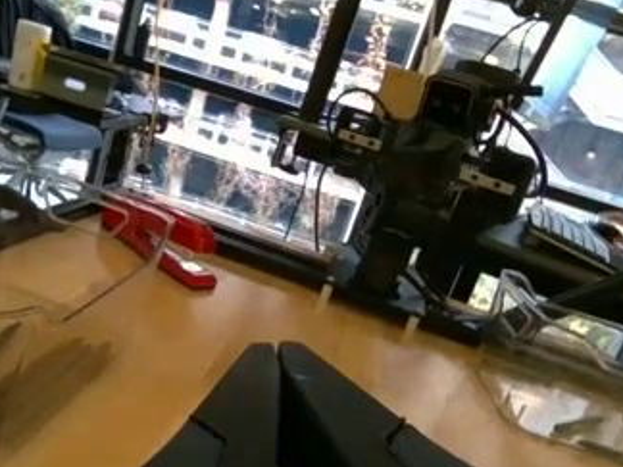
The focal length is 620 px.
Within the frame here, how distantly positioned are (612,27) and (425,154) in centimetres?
242.5

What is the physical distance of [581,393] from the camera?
2.379 ft

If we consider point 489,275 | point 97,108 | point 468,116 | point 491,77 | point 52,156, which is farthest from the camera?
point 52,156

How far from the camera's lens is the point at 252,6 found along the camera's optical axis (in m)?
2.91

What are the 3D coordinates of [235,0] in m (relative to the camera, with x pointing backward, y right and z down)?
(-2.911, -0.361, -1.073)

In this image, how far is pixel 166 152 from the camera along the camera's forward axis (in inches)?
125.22

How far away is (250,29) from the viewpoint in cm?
293.7

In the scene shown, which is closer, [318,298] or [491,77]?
[491,77]

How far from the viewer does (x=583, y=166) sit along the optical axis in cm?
282.8

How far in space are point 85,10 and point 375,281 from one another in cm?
268.8

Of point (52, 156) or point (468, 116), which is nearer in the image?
point (468, 116)

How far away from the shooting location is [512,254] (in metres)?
1.09

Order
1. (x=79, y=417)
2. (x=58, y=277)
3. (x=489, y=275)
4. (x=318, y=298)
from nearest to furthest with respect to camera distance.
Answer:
(x=79, y=417) < (x=58, y=277) < (x=318, y=298) < (x=489, y=275)

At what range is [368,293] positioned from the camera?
771mm

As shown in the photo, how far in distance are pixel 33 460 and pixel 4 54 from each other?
2.62 m

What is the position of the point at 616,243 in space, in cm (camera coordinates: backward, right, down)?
(-133.2, 59.5, 2.2)

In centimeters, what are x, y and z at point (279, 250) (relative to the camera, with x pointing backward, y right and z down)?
(-82.6, -4.5, 2.3)

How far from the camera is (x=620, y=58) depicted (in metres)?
2.69

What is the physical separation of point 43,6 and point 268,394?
9.913ft

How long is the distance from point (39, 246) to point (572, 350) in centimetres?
61.7

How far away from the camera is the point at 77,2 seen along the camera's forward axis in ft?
9.54

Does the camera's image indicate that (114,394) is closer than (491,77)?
Yes

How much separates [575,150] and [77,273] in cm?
262.4
